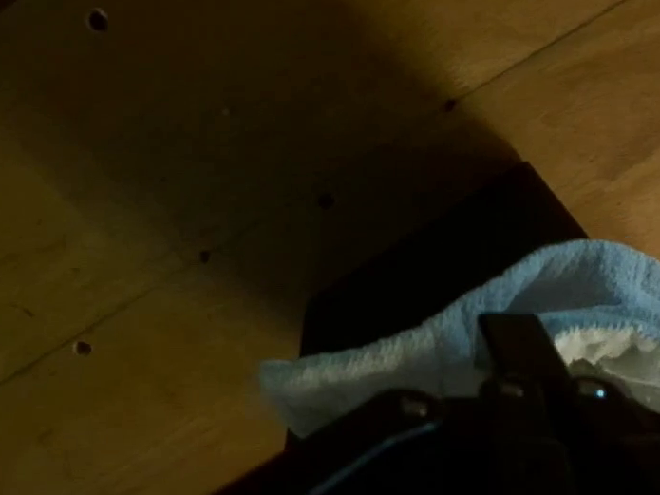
Q: Give me the range from the camera to the surface at column 172, row 128.
Options: 818 millimeters | 340 millimeters | 219 millimeters | 527 millimeters
A: 340 millimeters
Q: What depth does the camera see the surface at column 314, row 131 at?
Options: 338 millimeters | 204 millimeters | 124 millimeters | 75 millimeters
A: 338 millimeters
Q: What is the distance between the camera and the surface at column 352, row 69?
Options: 587 millimeters | 325 millimeters | 99 millimeters | 180 millimeters
A: 325 millimeters
Q: Tell me the distance from the viewpoint to the surface at column 408, row 155.
Options: 498 millimeters | 340 millimeters
A: 340 millimeters
Q: Tell me the distance from the camera to the surface at column 372, row 228.
Options: 357 millimeters | 615 millimeters | 208 millimeters | 121 millimeters
A: 357 millimeters
Q: need distance the surface at column 86, row 40 to the surface at column 97, row 95
Options: 12 millimeters | 25 millimeters | 52 millimeters
A: 25 millimeters
Q: Could you estimate how far the surface at column 97, row 95 is from the camera?
Options: 153 millimeters | 70 millimeters | 335 millimeters
A: 335 millimeters
Q: what depth is the surface at column 86, row 40 at
Options: 325 millimeters | 515 millimeters
A: 325 millimeters
